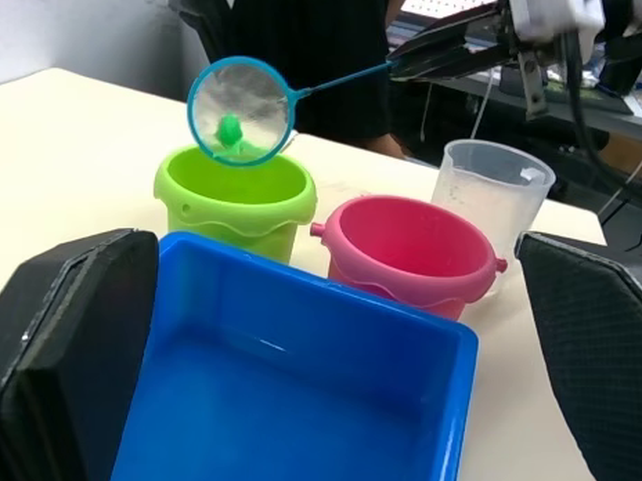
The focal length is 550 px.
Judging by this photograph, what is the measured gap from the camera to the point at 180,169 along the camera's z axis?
0.40 metres

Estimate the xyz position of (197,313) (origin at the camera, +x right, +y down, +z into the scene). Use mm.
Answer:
(-80, 47, 348)

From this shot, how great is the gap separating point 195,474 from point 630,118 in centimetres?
99.2

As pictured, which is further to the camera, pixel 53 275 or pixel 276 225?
pixel 276 225

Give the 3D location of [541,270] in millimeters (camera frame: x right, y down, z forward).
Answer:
(37, 5, 92)

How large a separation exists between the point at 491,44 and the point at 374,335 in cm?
19.4

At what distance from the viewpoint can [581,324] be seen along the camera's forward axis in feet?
0.26

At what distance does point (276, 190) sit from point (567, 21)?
22.4 centimetres

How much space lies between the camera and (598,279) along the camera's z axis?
0.07 meters

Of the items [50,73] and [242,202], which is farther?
[50,73]

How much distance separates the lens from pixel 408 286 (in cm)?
33.5

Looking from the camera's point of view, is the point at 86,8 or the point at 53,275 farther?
the point at 86,8

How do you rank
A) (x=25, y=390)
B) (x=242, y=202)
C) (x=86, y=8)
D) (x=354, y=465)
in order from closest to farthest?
1. (x=25, y=390)
2. (x=354, y=465)
3. (x=242, y=202)
4. (x=86, y=8)

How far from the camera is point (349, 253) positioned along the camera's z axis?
0.35 m

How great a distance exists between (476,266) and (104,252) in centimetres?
33.5

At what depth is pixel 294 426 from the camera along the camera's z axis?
1.013ft

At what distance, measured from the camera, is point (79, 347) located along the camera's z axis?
0.205ft

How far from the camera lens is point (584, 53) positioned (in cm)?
30.7

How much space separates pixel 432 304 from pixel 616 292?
0.27 metres

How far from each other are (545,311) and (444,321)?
22.5 centimetres

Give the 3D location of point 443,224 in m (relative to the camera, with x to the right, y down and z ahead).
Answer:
(0.092, -0.011, 0.416)

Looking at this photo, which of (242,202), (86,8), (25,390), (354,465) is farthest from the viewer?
(86,8)

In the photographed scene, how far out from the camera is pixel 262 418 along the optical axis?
31.1 cm
